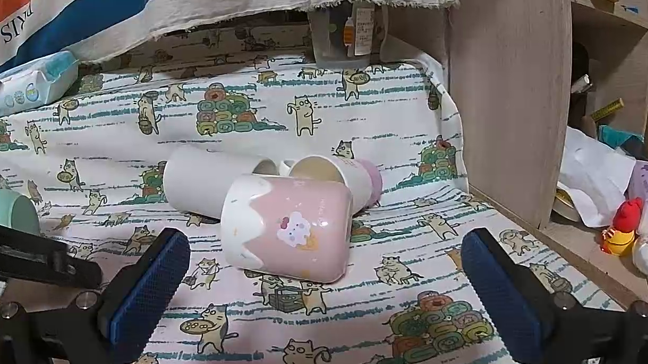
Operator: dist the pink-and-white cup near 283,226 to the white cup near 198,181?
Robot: The distance is about 14.6 centimetres.
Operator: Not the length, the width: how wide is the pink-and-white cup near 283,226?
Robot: Roughly 9.5 centimetres.
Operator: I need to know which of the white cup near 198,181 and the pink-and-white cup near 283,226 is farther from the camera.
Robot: I think the white cup.
